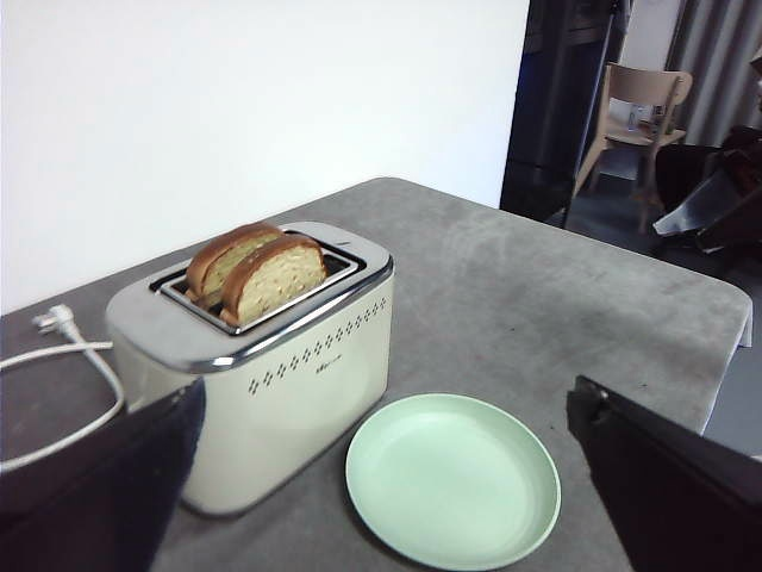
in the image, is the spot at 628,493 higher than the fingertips no
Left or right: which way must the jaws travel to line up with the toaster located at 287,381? left
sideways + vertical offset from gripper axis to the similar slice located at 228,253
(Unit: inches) left by 5.3 / down by 2.4
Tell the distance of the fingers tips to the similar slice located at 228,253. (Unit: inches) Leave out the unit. 13.9
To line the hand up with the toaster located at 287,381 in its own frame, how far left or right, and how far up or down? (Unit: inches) left by 3.3 / down by 6.2
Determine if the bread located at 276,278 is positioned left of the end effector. yes
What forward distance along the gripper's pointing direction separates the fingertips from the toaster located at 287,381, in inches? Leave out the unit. 10.7
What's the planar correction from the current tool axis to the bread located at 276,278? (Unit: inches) left by 3.6 / down by 3.0
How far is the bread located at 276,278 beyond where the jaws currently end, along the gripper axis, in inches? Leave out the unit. 11.8
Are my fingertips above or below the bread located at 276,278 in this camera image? below
